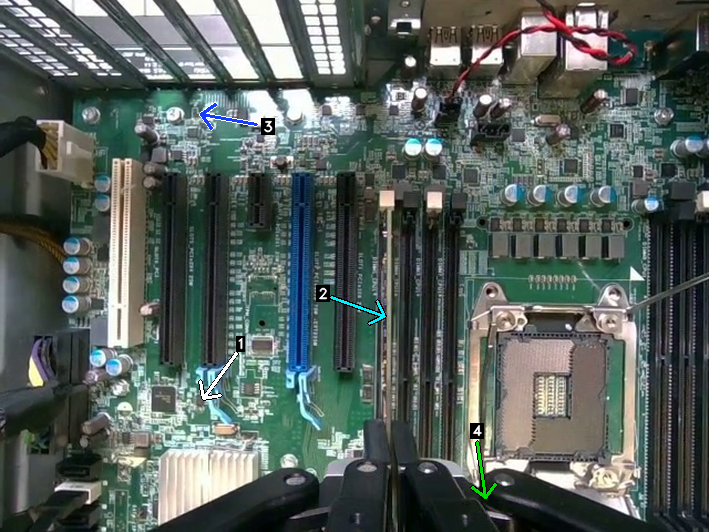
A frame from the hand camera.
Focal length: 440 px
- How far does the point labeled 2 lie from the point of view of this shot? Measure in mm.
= 204
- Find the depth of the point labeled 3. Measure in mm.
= 211
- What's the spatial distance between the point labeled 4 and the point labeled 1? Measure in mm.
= 152
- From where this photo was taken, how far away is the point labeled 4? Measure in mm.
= 95
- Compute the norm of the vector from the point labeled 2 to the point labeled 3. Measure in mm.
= 132
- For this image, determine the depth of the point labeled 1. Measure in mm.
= 208
